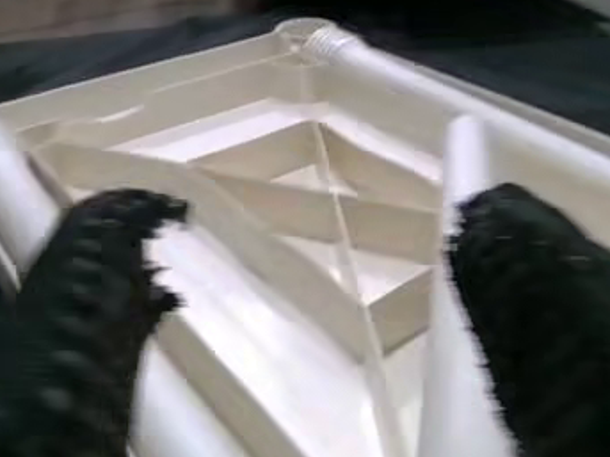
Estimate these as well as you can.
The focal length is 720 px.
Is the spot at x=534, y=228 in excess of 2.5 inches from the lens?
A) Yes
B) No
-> A)
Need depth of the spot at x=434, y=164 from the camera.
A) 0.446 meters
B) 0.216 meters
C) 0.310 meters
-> A)
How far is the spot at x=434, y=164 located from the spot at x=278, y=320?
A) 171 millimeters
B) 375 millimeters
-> A)
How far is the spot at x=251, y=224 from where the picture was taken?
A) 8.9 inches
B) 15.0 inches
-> B)
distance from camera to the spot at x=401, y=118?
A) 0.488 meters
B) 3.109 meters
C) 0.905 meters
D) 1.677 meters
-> A)
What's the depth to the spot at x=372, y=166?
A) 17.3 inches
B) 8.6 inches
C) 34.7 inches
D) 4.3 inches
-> A)
